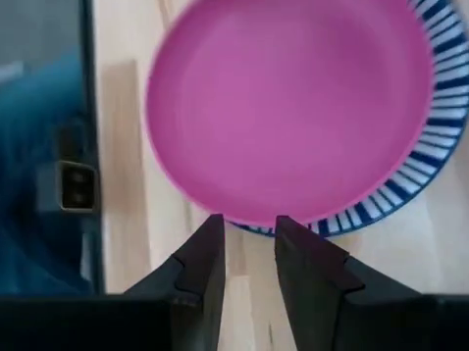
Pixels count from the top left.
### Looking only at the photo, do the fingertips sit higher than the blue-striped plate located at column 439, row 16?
no

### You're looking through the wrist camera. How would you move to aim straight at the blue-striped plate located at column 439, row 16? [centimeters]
12.6 to the right and 8.0 up

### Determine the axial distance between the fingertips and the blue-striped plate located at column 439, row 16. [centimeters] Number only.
12.8

